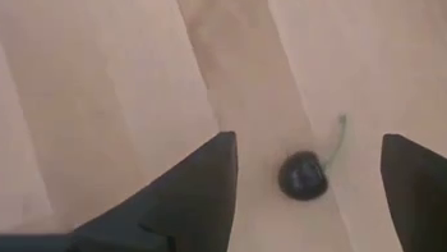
- How much distance separates the camera from the surface at x=189, y=46?
- The depth is 223 millimetres.
- How much distance separates the camera from the tiny dark berry at x=303, y=176?
- The depth is 207 millimetres.
- How much distance separates the camera from the surface at x=383, y=4?
- The depth is 227 millimetres.
- How much distance separates the camera from the surface at x=57, y=173?
- The depth is 220 millimetres.
- How much distance separates the camera from the surface at x=233, y=71?
- The depth is 224 millimetres.
- How much distance separates the camera from the surface at x=141, y=110?
- The depth is 222 millimetres.
- The tiny dark berry at x=303, y=176 to the surface at x=141, y=110, how far?
- It's about 90 millimetres.
- What distance is the surface at x=14, y=23 from the camera at?
- 221 millimetres or so.
